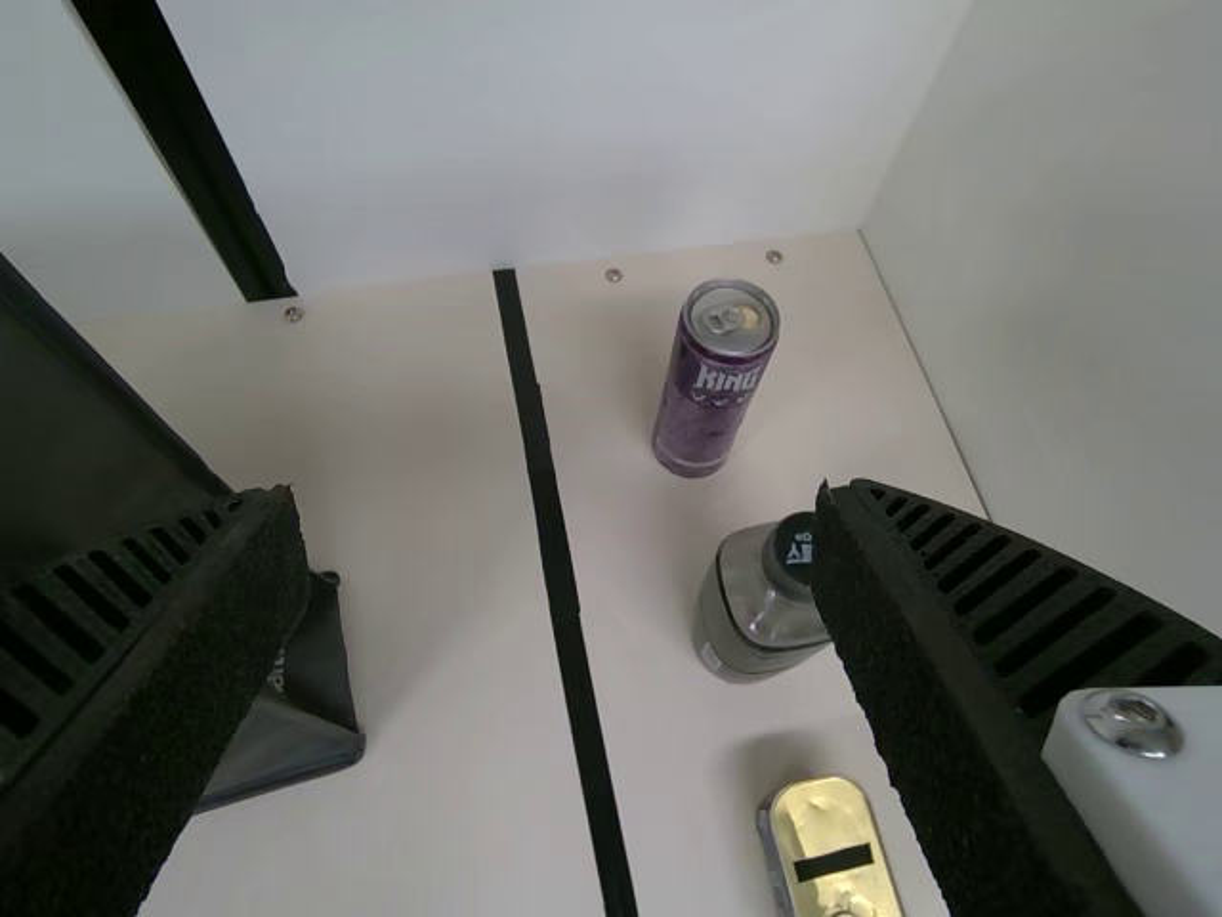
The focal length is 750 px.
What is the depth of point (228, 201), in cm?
50.4
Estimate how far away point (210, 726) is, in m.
0.086
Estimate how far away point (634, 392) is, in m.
0.569
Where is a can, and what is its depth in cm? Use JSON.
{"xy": [716, 379], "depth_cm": 42.3}
